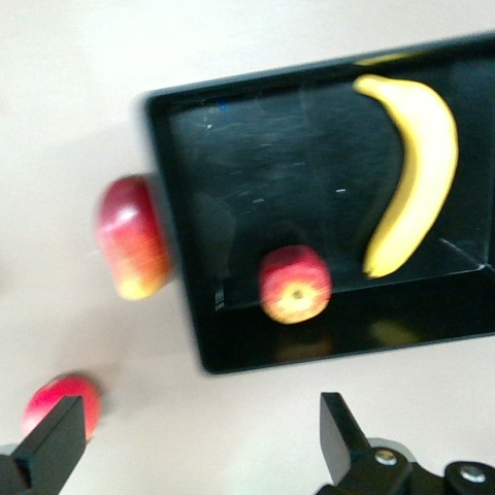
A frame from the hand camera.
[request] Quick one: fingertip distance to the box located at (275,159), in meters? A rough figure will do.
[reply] From the fingertips, the distance to the box located at (275,159) comes to 0.27 m.
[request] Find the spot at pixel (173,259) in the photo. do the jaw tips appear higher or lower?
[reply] In the photo, the jaw tips appear lower than the spot at pixel (173,259).
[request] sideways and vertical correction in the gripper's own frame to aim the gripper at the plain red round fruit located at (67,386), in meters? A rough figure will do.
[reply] To center the plain red round fruit located at (67,386) on the tool axis, the gripper moves 0.17 m to the left and 0.11 m down.
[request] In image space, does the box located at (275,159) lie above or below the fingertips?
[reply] In the image, the box located at (275,159) is above the fingertips.
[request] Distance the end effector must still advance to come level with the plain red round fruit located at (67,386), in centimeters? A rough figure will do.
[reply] The plain red round fruit located at (67,386) lies ahead of the gripper tips, along the gripper axis, by 27 cm.
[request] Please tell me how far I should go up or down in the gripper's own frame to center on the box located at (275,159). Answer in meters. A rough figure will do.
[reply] In the gripper's own frame, the vertical correction needed to align with the box located at (275,159) is 0.13 m up.
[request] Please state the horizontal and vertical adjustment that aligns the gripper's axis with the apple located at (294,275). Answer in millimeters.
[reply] The sideways and vertical offset from the gripper's axis to the apple located at (294,275) is 69 mm to the right and 22 mm up.
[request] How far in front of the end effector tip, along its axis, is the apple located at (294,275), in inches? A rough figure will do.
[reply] In the pointing direction, the distance still to close between the jaws and the apple located at (294,275) is 8 in.
